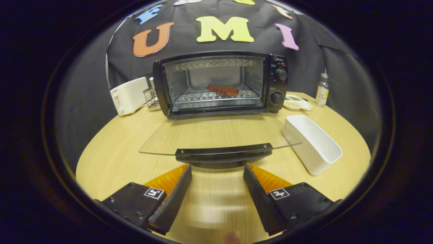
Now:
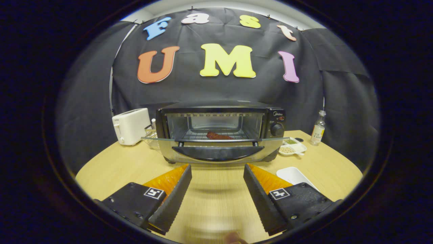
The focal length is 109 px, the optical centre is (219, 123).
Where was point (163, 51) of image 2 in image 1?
[157, 28]
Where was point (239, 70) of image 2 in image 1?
[237, 36]
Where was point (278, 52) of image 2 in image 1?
[275, 24]
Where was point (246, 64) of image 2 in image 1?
[243, 31]
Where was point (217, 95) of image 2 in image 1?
hidden
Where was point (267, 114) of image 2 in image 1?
[268, 58]
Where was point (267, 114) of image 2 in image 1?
[268, 59]
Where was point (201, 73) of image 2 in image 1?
[198, 39]
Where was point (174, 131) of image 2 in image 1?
[172, 82]
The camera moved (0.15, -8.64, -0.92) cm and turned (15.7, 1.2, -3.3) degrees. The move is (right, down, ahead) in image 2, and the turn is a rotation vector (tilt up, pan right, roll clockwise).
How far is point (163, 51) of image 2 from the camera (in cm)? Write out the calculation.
Match in image 1: (157, 28)
Lens distortion: too large to triangulate
Depth ≈ 49.3 cm
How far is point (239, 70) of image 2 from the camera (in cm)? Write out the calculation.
Match in image 1: (237, 36)
Lens distortion: too large to triangulate
Depth ≈ 58.6 cm
